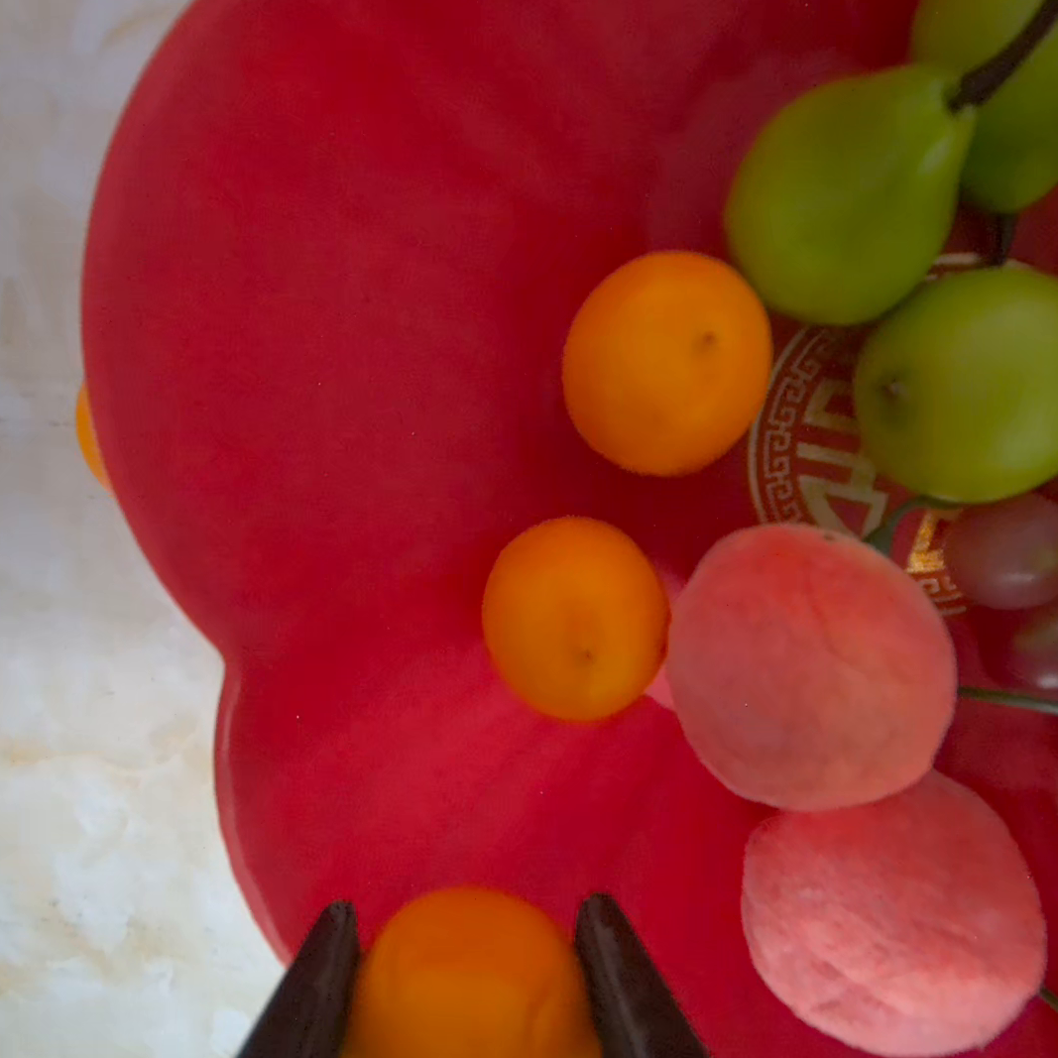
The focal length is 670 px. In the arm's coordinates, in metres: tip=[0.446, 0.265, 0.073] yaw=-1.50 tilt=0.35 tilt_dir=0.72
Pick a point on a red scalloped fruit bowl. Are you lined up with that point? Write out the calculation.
Red scalloped fruit bowl: pixel (392, 167)
Where the gripper would land: (462, 935)
Error right in the picture ≈ -0.016 m
Error up in the picture ≈ 0.101 m
Picture right, in the arm's axes = (cos(yaw), sin(yaw)) = (cos(-1.50), sin(-1.50)) = (0.071, -0.997)
Picture up, in the arm's axes = (-sin(yaw), cos(yaw)) = (0.997, 0.071)
Move = error right * picture right + error up * picture up = -0.016 * (0.071, -0.997) + 0.101 * (0.997, 0.071) = (0.100, 0.023) m
New position = tip + move = (0.446, 0.265) + (0.100, 0.023) = (0.546, 0.288) m
Distance to move = sqrt(0.100^2 + 0.023^2) = 0.103 m
Lined up (within 0.02 m)? 0.103 >= 0.02, so no
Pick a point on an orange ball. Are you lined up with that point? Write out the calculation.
Orange ball: pixel (669, 336)
Where the gripper would land: (462, 935)
Error right in the picture ≈ 0.026 m
Error up in the picture ≈ 0.078 m
Picture right, in the arm's axes = (cos(yaw), sin(yaw)) = (cos(-1.50), sin(-1.50)) = (0.071, -0.997)
Picture up, in the arm's axes = (-sin(yaw), cos(yaw)) = (0.997, 0.071)
Move = error right * picture right + error up * picture up = 0.026 * (0.071, -0.997) + 0.078 * (0.997, 0.071) = (0.080, -0.020) m
New position = tip + move = (0.446, 0.265) + (0.080, -0.020) = (0.526, 0.245) m
Distance to move = sqrt(0.080^2 + (-0.020)^2) = 0.082 m
Lined up (within 0.02 m)? 0.082 >= 0.02, so no
